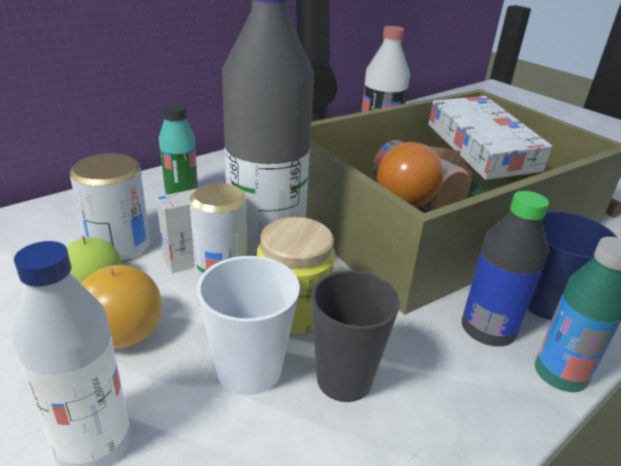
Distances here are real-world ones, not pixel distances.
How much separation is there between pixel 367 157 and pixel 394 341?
330 mm

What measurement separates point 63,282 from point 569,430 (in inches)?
16.67

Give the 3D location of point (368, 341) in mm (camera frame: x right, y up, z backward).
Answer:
(46, -85, -412)

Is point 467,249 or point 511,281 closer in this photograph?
point 511,281

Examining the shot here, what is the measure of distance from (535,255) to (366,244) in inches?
7.19

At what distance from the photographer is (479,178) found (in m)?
0.849

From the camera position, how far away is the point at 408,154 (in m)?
0.582

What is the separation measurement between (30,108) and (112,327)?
1.275ft

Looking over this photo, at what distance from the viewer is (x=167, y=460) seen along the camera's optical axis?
0.409 m

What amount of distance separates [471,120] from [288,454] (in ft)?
1.643

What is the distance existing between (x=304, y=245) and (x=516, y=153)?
0.329 meters

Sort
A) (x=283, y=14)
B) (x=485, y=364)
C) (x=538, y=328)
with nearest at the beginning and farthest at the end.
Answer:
(x=283, y=14) → (x=485, y=364) → (x=538, y=328)

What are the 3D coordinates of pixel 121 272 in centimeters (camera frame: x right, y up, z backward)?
(-17.5, -3.7, -48.5)

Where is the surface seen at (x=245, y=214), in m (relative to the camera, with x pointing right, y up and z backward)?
(-0.063, 0.018, -0.499)

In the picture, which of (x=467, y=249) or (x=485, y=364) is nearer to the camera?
(x=485, y=364)

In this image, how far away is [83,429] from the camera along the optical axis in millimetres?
369

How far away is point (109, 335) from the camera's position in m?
0.362

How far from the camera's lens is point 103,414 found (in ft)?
1.225

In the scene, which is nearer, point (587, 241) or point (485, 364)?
point (485, 364)

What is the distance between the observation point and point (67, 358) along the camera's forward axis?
0.331m

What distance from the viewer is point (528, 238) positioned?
47.2cm

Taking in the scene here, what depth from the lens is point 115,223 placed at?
1.910 feet

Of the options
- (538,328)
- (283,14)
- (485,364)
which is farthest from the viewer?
(538,328)
